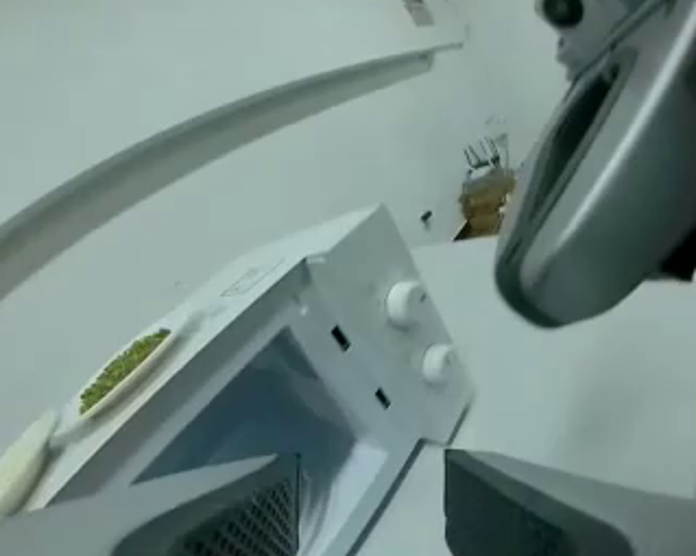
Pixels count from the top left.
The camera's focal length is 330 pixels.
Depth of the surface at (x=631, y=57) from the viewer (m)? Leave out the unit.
0.07
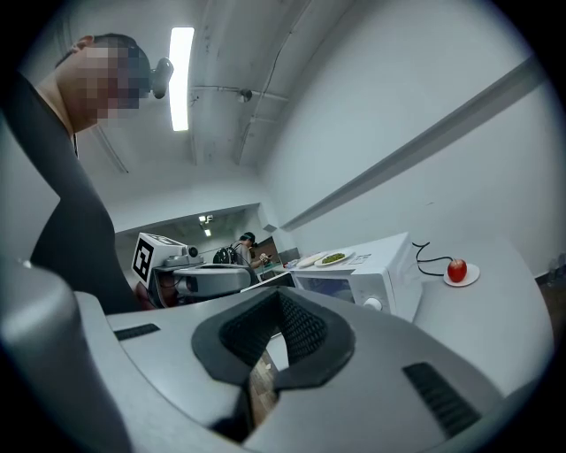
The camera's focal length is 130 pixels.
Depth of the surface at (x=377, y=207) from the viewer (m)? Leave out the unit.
1.24
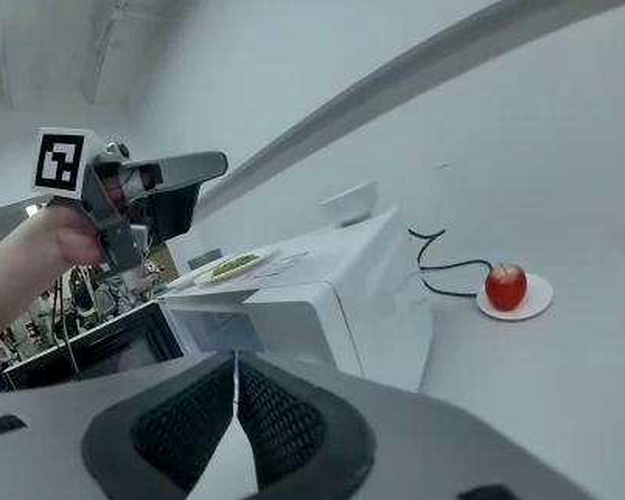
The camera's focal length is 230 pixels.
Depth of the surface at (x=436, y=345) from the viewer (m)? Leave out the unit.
0.42
